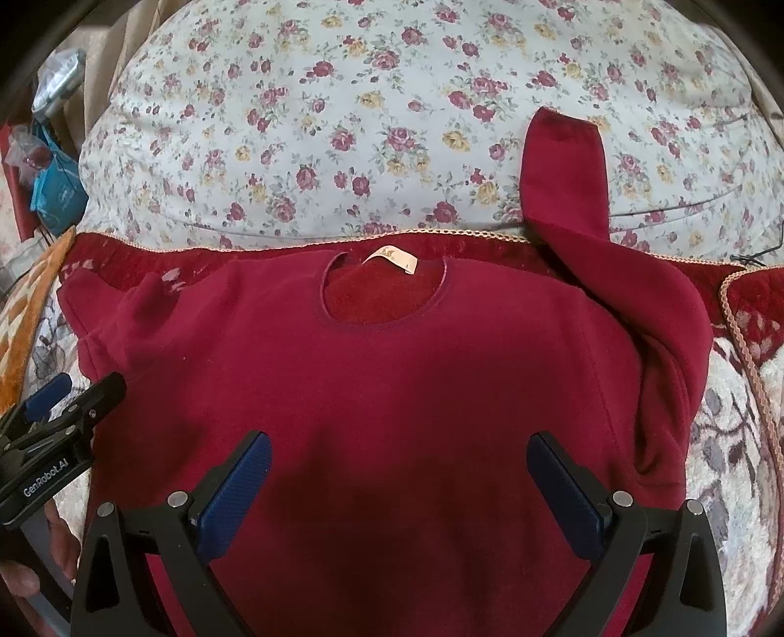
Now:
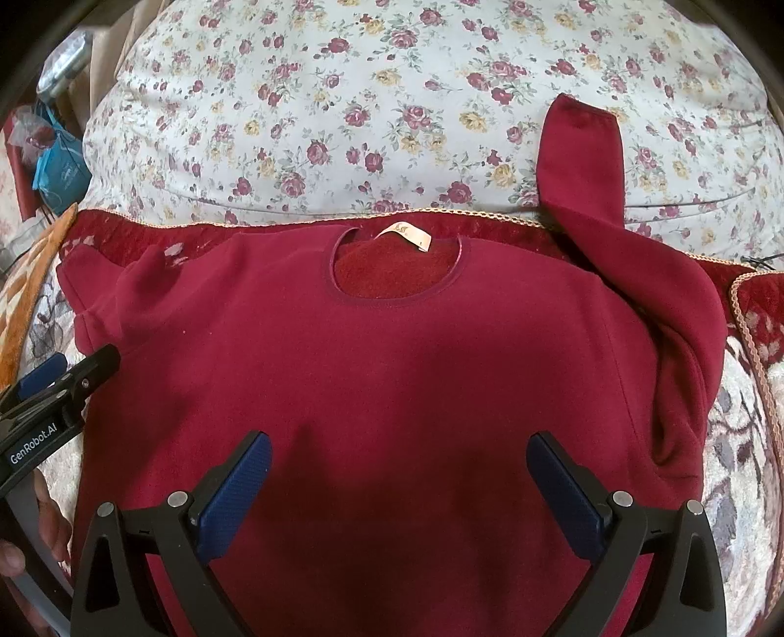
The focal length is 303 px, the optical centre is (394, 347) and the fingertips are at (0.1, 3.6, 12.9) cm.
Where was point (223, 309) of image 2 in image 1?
[221, 335]
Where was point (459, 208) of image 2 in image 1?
[446, 228]
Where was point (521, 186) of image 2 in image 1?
[505, 203]
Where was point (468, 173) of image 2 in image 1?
[453, 193]
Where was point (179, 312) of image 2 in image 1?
[179, 338]
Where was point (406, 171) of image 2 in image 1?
[393, 193]
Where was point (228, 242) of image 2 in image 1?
[223, 268]
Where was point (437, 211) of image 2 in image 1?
[424, 232]
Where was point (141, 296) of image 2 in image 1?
[142, 322]
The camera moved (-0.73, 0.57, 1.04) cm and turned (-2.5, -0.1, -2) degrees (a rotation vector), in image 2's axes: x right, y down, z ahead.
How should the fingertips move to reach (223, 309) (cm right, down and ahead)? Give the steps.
Same point in image 1: (221, 335)
Lens distortion: too large to triangulate
Depth by eye ~ 19.4 cm
Right of the camera ~ -12.5 cm
Down from the camera ~ -2.8 cm
Offset = (right, down, depth) - fingertips = (-12.5, -2.8, 19.4) - (0.1, 3.6, 12.9) = (-12.6, -6.4, 6.5) cm
If I closed now, would that point be between the fingertips? no
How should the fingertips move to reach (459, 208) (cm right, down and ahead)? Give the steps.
Same point in image 1: (446, 228)
Lens distortion: small
With the camera's turn undone = (446, 228) rotated by (2.5, 0.1, 2) degrees = (452, 214)
Parallax in x = 452 - 459 = -7 px, too small to triangulate
Depth by eye ~ 28.3 cm
Right of the camera ~ 6.7 cm
Down from the camera ~ -14.3 cm
Offset = (right, down, depth) - fingertips = (6.7, -14.3, 28.3) - (0.1, 3.6, 12.9) = (6.6, -17.9, 15.4) cm
If I closed now, would that point be between the fingertips? no
